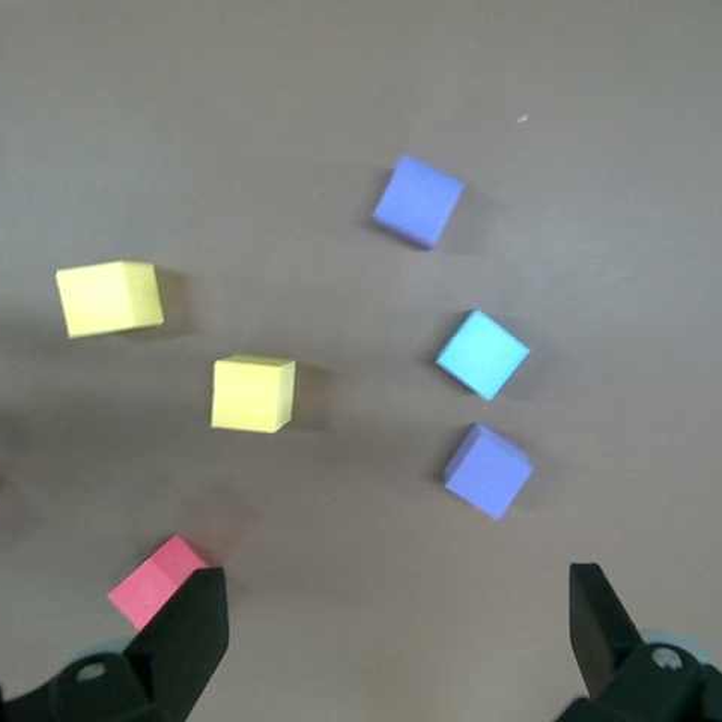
Which side edge, left or right, could the small matte yellow foam cube at (250, 384) reach with the shorter sideways trip?
A: right
B: left
=> B
A point further along the ray from the purple block at (488, 470) past the red block at (160, 575) lies on which side of the red block at (160, 575), right or left?
A: left
B: right
=> A
If the small matte yellow foam cube at (250, 384) is towed to the left on screen, is it being pulled toward the purple block at (488, 470)?
A: yes
B: no
=> B
Which way should the gripper drift, left or right, to bump into the red block at (160, 575)?
A: left
B: right
=> A
